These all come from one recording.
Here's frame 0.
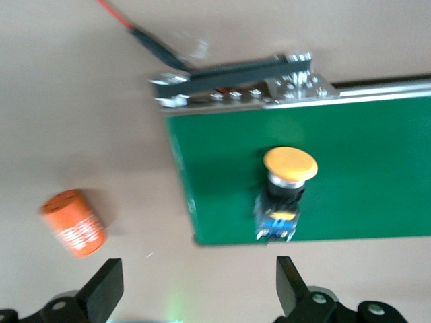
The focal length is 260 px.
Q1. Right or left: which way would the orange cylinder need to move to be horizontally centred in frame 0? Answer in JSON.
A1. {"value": "right"}

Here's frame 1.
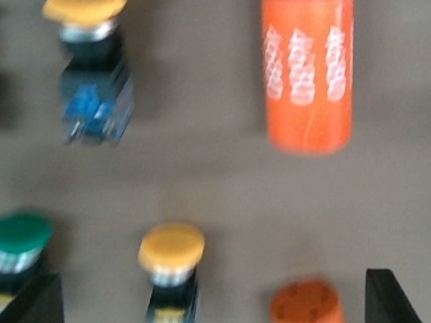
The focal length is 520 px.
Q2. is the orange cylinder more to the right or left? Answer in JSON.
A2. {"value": "right"}

